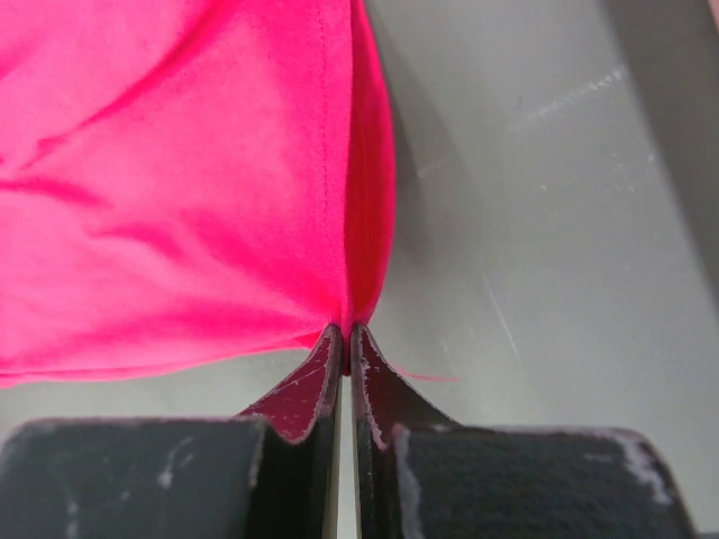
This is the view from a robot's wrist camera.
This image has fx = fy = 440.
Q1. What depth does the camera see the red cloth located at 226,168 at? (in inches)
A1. 7.5 in

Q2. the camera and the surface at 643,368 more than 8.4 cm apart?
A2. Yes

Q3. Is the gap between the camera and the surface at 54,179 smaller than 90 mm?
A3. No

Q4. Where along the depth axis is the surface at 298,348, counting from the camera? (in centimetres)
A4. 21.3 cm

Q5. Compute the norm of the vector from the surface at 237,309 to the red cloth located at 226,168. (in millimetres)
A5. 62 mm

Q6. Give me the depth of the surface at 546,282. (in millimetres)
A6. 169 mm

